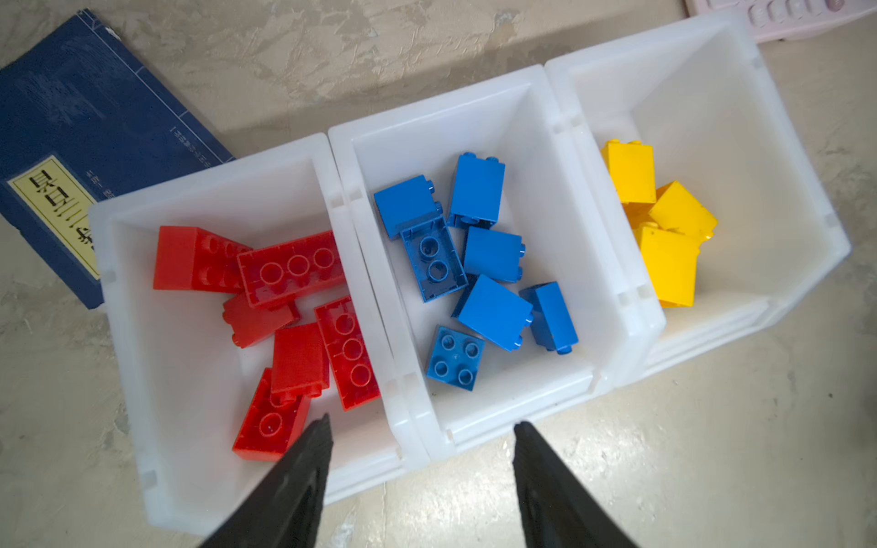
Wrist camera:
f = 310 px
1. Looking at a see-through print of this image from the printed side, is the yellow lego at (628, 158) to the right or left of the blue book?
Right.
2. Would the blue book survive a crop that discards the right half of the image?
Yes.
3. Of the gripper's right or left sides in the wrist camera view, which one has the yellow lego at (628, 158)?
Right.
